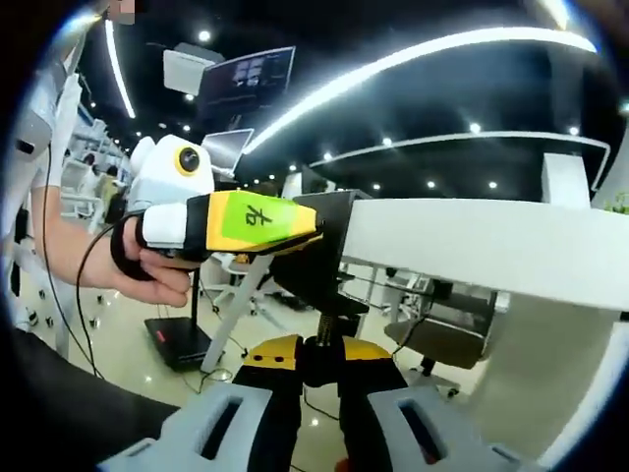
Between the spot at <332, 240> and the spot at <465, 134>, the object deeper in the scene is the spot at <465, 134>.
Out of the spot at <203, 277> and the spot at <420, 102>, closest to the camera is the spot at <203, 277>.
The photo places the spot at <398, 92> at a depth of 2.24 meters.
